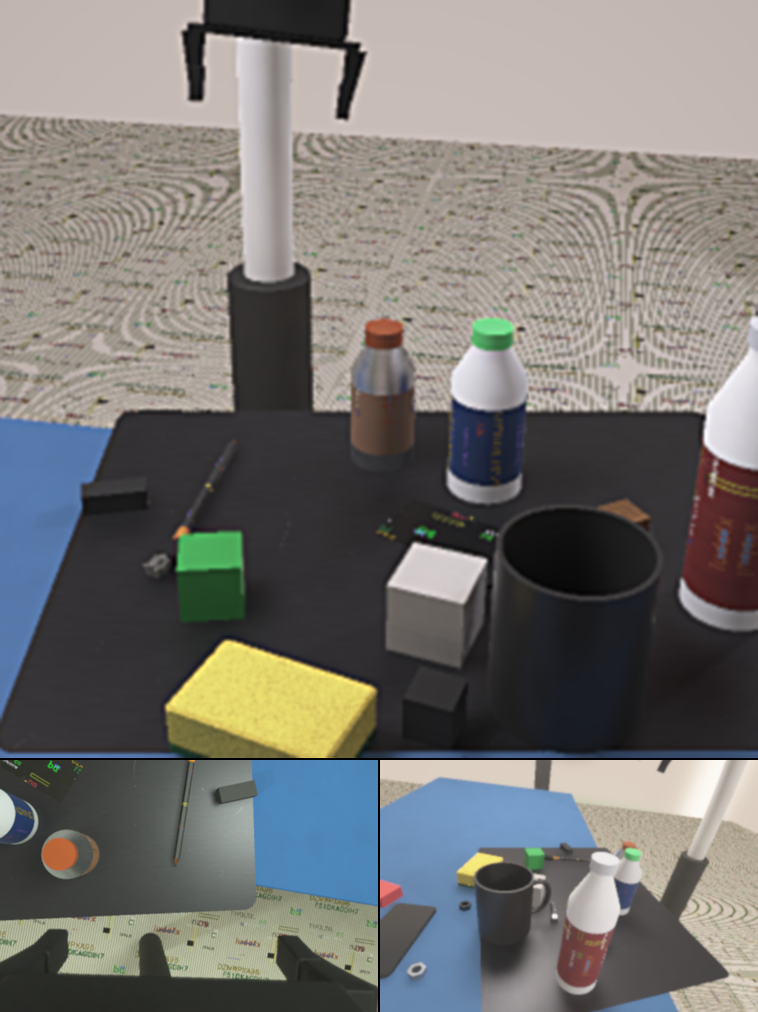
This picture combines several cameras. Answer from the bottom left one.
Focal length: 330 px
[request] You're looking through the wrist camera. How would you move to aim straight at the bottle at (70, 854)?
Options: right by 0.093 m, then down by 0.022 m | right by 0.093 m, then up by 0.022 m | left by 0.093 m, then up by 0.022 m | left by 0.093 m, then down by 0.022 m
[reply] left by 0.093 m, then up by 0.022 m
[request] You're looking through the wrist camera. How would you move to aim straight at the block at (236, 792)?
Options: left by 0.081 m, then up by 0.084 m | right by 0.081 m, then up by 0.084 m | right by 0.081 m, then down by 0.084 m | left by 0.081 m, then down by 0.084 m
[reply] right by 0.081 m, then up by 0.084 m
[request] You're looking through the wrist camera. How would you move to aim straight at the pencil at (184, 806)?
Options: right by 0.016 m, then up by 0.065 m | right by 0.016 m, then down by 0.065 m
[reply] right by 0.016 m, then up by 0.065 m
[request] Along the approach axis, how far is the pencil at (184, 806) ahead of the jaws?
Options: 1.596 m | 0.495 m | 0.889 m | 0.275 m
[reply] 0.275 m
